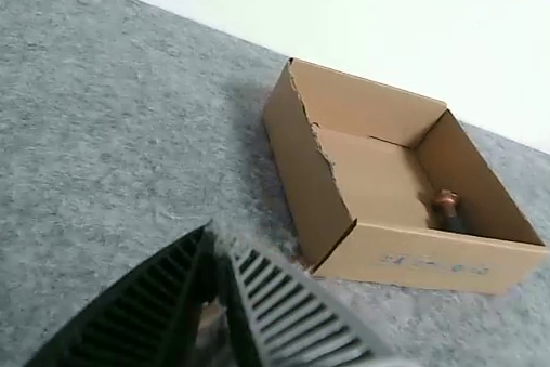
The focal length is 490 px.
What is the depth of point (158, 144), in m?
0.308
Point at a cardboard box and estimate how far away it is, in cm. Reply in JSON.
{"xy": [392, 177], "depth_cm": 38.7}
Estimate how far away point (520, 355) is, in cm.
29.7
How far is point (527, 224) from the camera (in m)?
0.323
